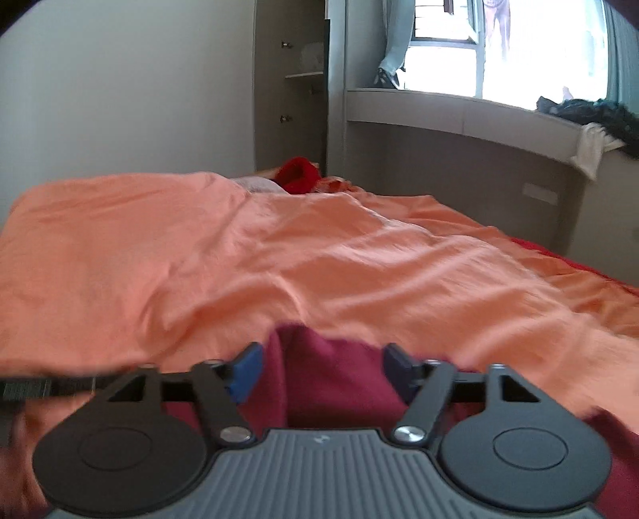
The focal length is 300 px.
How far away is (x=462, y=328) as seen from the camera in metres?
0.281

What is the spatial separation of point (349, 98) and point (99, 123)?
139.1cm

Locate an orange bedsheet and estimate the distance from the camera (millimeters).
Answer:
(280, 248), 441 millimeters

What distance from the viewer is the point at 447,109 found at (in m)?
1.226

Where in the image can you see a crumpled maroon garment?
[332, 383]

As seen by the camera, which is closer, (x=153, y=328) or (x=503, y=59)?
(x=153, y=328)

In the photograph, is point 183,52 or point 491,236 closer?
point 491,236

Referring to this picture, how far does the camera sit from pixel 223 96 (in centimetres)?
146.4

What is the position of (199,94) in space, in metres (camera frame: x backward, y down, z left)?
(-1.345, -1.066, 0.716)

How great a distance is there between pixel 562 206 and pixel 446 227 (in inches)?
54.85

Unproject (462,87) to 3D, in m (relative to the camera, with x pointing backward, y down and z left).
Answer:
(-1.608, -1.365, -0.981)

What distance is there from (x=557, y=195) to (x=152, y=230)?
81.53 inches

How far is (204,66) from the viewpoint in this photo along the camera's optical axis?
127.5cm

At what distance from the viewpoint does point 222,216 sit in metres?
0.623

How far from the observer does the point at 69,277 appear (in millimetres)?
327

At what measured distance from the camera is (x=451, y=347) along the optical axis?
26.3cm

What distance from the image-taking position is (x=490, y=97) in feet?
5.144

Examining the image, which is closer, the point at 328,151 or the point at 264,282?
the point at 264,282

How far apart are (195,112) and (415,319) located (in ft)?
5.561
